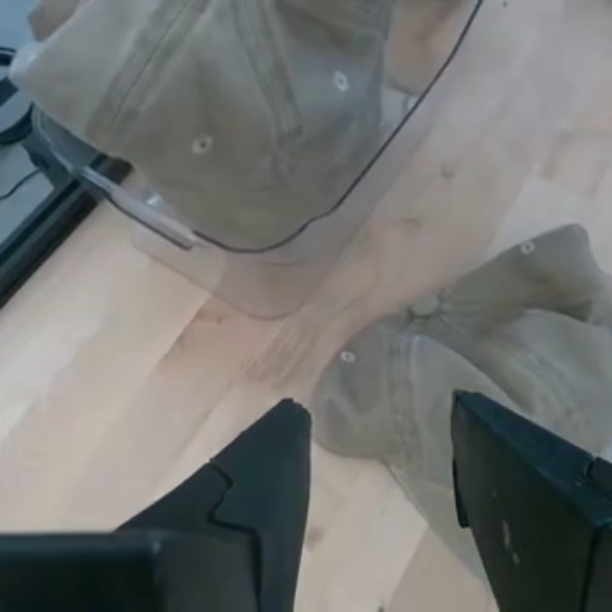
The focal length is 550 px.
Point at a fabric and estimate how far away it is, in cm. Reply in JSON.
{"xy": [220, 90], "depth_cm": 19.7}
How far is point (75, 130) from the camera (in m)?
0.211
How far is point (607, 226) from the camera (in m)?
0.386
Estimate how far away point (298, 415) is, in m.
0.094
